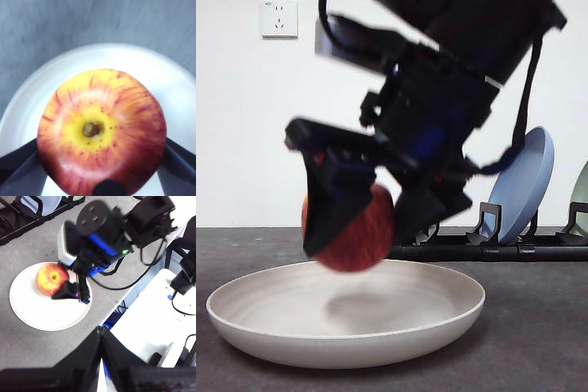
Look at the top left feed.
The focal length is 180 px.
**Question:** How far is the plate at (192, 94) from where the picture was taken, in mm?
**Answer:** The plate at (192, 94) sits about 176mm away.

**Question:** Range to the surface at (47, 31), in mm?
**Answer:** Maybe 235mm.

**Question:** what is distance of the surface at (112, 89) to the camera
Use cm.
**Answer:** Roughly 9.2cm from the viewpoint.

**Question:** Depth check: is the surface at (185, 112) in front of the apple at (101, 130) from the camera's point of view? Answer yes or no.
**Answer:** no

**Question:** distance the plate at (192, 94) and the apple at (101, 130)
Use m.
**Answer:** 0.126m or so.

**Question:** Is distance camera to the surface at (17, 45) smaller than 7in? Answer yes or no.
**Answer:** no

